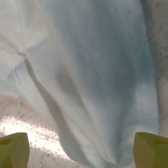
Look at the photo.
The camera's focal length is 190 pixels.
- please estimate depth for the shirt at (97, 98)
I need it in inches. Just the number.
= 7.0
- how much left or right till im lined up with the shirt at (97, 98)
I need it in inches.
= right by 0.6
